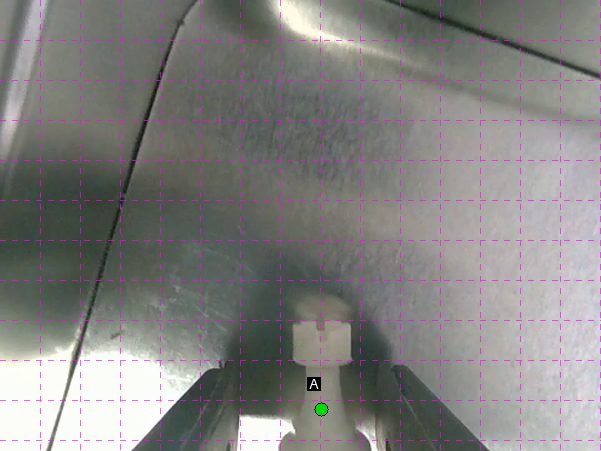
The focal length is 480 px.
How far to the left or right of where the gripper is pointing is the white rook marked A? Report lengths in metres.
right: 0.003 m
